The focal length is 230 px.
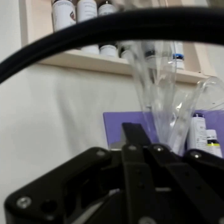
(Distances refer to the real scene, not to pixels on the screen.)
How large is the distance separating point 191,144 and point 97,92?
14.1cm

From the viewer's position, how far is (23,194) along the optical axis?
0.284ft

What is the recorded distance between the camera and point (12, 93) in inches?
7.78

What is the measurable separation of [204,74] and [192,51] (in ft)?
0.126

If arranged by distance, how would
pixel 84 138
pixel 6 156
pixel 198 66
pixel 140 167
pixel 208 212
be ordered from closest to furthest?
pixel 208 212 < pixel 140 167 < pixel 6 156 < pixel 84 138 < pixel 198 66

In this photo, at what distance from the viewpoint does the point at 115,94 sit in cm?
26.5

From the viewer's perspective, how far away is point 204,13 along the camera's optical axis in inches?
2.85

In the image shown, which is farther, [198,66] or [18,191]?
[198,66]

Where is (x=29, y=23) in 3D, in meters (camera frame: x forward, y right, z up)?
(0.203, -0.075, 0.081)

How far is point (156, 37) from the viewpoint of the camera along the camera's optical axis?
0.262 feet

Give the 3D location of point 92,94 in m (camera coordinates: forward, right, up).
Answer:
(0.246, -0.022, 0.018)

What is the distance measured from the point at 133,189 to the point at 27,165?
5.10 inches

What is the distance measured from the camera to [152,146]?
0.133 meters

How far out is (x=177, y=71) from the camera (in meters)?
0.311

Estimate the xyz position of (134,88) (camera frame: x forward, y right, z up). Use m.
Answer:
(0.284, 0.027, 0.029)

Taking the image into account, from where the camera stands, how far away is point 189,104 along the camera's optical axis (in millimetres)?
329

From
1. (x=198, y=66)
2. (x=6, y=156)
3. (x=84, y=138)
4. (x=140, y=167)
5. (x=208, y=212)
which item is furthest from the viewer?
(x=198, y=66)

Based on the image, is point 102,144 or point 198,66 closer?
point 102,144

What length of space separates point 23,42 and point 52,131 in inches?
3.49

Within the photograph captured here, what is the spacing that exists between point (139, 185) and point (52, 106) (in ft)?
0.480

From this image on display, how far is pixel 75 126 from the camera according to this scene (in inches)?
8.84

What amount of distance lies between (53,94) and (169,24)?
16.4cm

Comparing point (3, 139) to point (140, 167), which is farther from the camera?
point (3, 139)
